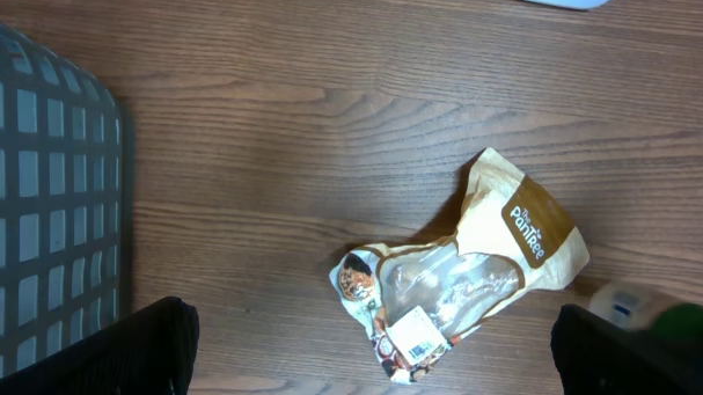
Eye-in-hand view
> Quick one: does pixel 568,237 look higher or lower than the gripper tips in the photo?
higher
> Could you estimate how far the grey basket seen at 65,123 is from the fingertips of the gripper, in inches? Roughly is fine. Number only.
10
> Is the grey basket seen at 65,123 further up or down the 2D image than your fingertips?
up
